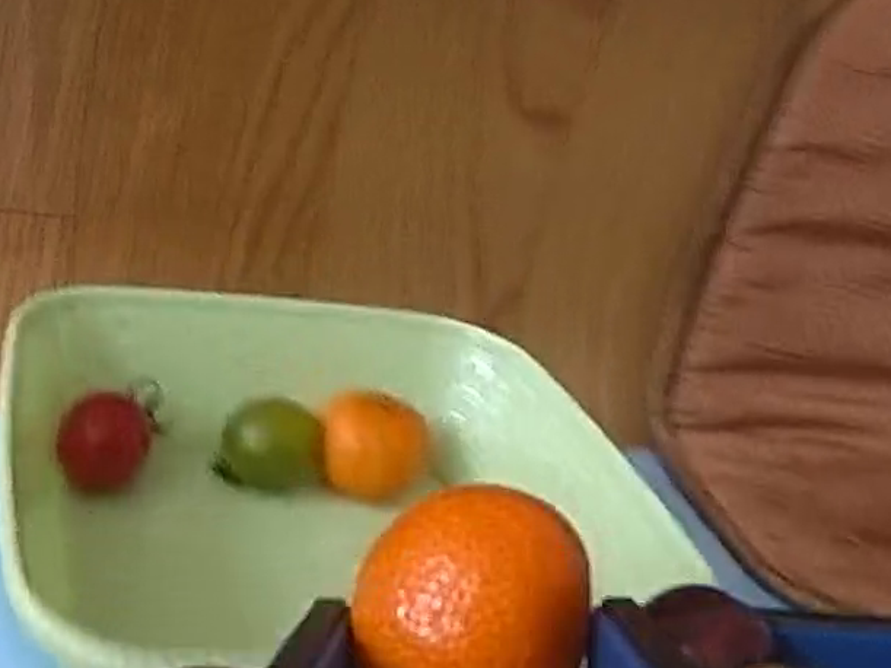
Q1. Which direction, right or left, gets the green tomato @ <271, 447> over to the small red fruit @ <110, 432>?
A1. left

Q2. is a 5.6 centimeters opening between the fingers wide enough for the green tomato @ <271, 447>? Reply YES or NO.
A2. YES

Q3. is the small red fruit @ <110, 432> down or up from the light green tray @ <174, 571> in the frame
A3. up

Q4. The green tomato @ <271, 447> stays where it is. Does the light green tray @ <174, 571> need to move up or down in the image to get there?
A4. up

